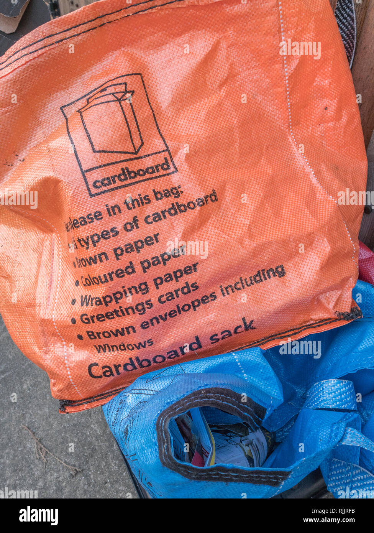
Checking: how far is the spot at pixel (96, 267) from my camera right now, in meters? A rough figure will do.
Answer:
Around 0.65 meters.
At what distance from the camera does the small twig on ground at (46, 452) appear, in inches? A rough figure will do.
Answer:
Around 37 inches.
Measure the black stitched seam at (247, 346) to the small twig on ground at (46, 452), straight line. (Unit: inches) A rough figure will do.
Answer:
Around 19 inches.
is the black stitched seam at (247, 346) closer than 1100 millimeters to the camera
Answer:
Yes.
